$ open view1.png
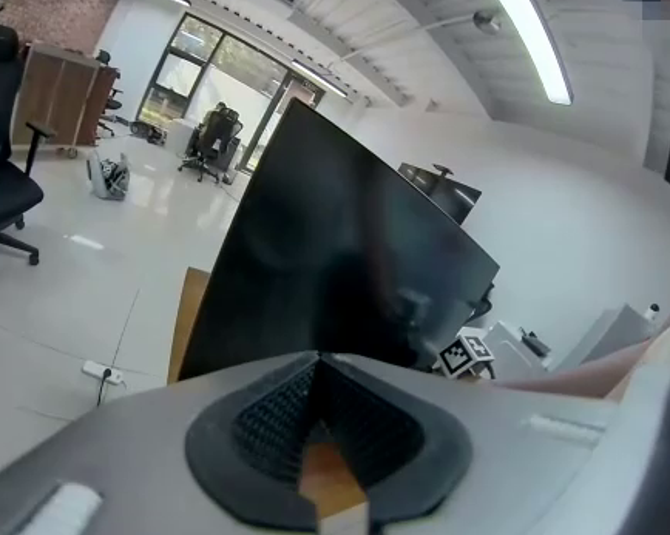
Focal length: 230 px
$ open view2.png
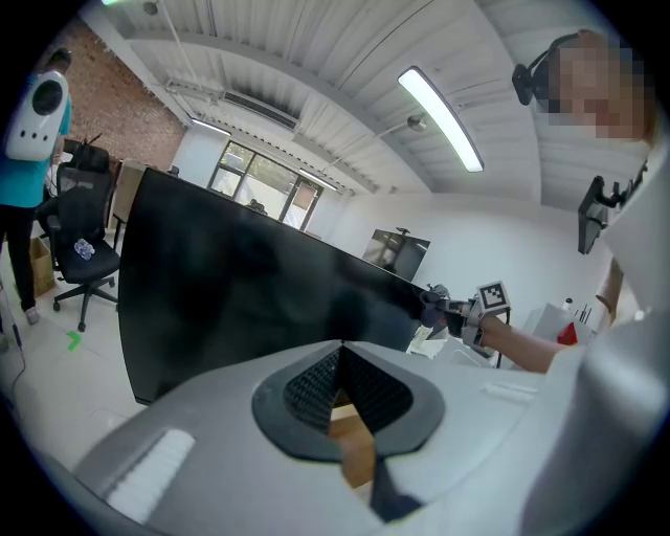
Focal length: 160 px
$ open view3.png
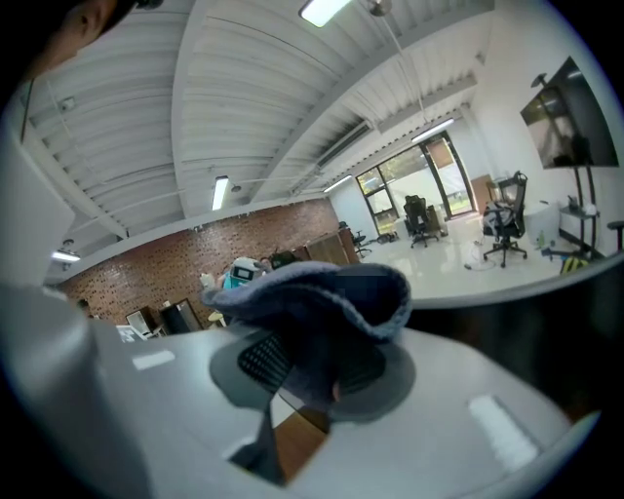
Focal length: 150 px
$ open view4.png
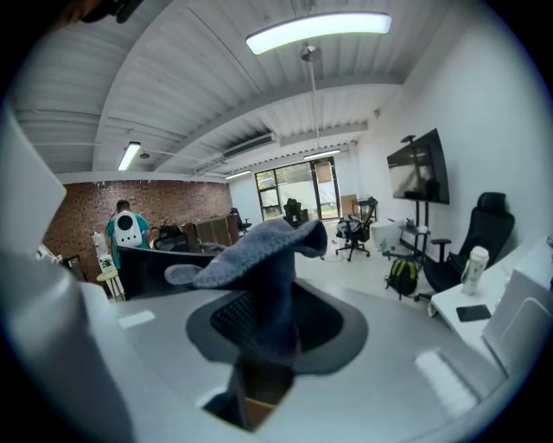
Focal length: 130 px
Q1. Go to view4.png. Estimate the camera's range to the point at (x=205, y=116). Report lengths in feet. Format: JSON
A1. {"value_ft": 5.7}

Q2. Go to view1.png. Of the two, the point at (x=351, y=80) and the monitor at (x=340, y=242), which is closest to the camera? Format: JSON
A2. {"value": "monitor at (x=340, y=242)"}

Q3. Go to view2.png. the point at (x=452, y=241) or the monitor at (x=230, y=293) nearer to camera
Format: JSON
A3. {"value": "monitor at (x=230, y=293)"}

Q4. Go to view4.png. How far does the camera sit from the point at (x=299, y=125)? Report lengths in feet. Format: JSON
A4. {"value_ft": 8.8}

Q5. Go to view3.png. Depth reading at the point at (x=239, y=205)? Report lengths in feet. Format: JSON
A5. {"value_ft": 12.1}

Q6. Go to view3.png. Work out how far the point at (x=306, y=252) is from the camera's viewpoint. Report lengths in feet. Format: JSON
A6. {"value_ft": 9.6}

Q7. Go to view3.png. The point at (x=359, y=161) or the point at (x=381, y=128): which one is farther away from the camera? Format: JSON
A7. {"value": "point at (x=359, y=161)"}

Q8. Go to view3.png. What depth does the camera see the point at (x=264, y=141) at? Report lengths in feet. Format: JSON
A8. {"value_ft": 6.6}

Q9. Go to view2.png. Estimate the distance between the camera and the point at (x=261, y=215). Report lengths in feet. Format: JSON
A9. {"value_ft": 0.5}

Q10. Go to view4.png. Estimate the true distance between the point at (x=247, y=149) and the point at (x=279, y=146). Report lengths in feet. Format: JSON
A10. {"value_ft": 2.7}

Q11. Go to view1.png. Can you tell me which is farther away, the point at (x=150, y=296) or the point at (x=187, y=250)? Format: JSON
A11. {"value": "point at (x=187, y=250)"}

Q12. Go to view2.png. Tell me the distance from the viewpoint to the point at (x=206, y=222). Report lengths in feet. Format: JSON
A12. {"value_ft": 0.4}

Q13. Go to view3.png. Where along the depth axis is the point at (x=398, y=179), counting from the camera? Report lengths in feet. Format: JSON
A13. {"value_ft": 14.0}

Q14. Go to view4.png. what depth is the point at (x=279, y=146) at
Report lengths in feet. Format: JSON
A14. {"value_ft": 10.2}

